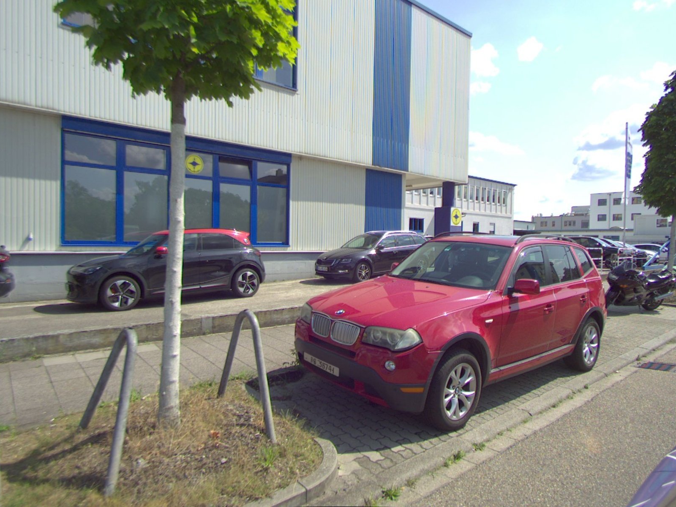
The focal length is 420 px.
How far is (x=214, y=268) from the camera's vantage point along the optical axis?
9608 mm

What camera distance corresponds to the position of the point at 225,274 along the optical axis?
972 cm

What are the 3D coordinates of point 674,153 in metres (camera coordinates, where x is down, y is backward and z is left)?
(-2.61, -11.16, -9.07)

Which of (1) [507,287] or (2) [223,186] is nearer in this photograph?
(1) [507,287]

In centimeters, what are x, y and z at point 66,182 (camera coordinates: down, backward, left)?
(-159, -985, 633)

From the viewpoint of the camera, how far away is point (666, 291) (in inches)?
394

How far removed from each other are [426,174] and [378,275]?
1316 centimetres

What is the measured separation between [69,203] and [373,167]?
988 cm

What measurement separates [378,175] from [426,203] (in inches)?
918

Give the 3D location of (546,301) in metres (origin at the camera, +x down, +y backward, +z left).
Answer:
(0.48, -4.36, -2.18)

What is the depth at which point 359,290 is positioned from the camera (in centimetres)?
416

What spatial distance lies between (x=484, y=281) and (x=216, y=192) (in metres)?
9.51

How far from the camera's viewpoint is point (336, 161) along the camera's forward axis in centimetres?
1470

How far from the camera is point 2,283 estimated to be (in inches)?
291

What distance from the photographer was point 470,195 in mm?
42497

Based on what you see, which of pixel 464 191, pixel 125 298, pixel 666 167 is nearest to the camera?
pixel 125 298

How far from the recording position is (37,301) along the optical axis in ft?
30.2

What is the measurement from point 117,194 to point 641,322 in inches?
479

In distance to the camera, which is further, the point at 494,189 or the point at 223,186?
the point at 494,189

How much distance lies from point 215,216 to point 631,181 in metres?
20.5

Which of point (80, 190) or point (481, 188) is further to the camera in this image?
point (481, 188)

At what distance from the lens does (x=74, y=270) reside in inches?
322

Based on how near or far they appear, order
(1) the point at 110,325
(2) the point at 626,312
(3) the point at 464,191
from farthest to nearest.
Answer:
(3) the point at 464,191 > (2) the point at 626,312 > (1) the point at 110,325
